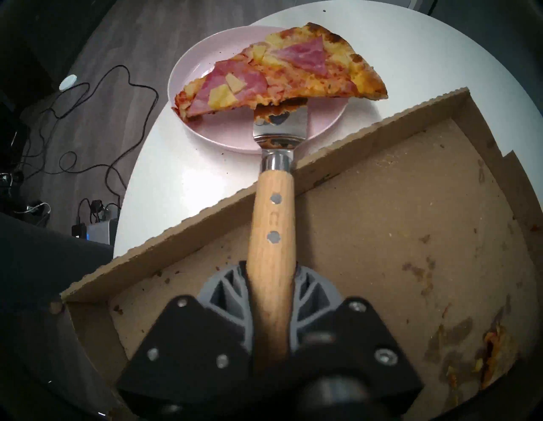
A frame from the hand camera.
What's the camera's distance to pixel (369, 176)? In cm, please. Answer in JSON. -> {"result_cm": 18.1}
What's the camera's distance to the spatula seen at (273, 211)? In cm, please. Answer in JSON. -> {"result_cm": 10.0}
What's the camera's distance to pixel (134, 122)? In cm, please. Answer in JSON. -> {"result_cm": 110.8}
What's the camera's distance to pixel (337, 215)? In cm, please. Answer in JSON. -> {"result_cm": 17.0}
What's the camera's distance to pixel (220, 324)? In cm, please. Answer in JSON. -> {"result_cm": 6.5}
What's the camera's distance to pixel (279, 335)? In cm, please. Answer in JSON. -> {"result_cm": 8.7}
